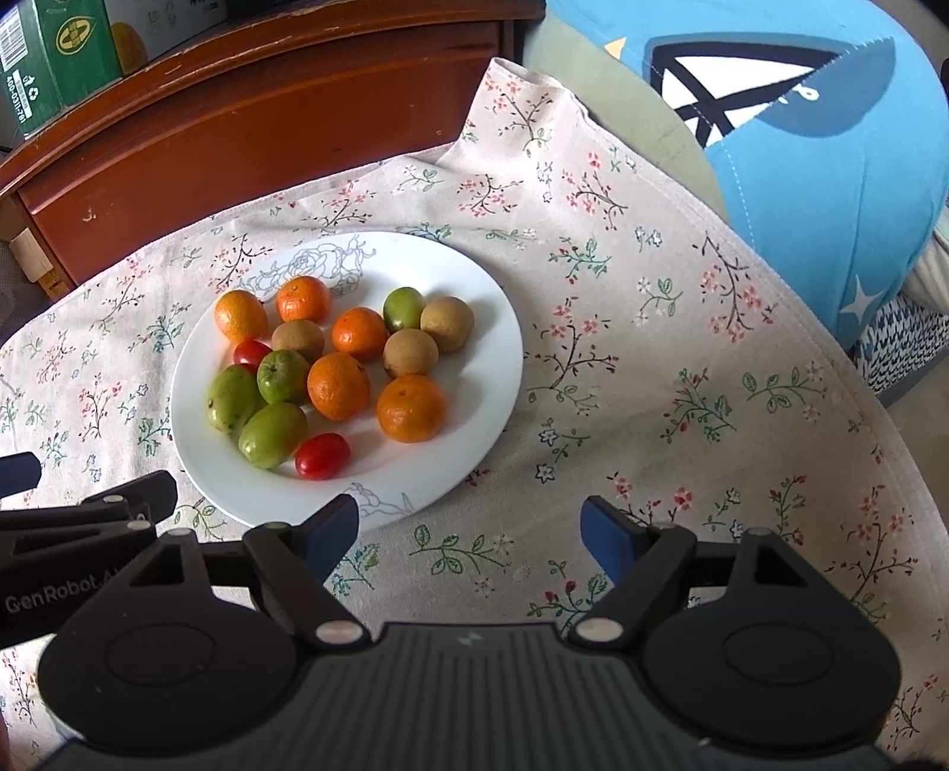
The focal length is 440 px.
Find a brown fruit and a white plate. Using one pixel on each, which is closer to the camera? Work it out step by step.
Brown fruit: pixel (446, 316), depth ≈ 22.3 cm
White plate: pixel (393, 480), depth ≈ 19.4 cm
Compare the depths: 19.4 < 22.3
Closer: white plate
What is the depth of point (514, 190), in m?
0.316
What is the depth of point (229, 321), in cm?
22.4
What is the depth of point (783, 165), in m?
0.129
